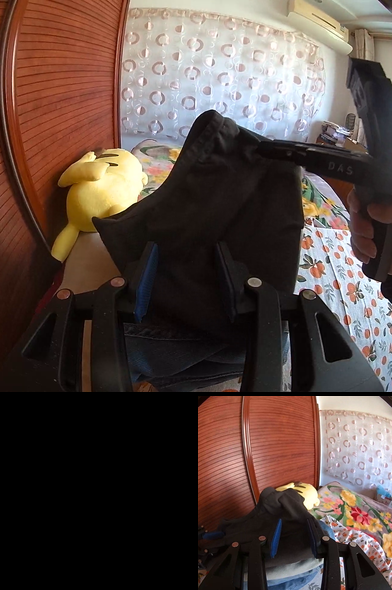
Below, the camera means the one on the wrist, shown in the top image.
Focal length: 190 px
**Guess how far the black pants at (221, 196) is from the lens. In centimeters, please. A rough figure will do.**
16 cm

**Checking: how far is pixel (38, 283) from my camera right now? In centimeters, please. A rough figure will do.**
37 cm

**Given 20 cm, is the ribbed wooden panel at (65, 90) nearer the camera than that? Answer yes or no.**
No

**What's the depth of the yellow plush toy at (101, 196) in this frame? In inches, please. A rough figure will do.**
17 in

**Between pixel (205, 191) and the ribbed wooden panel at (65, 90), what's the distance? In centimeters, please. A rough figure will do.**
62 cm

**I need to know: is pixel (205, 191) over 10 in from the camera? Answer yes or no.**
No

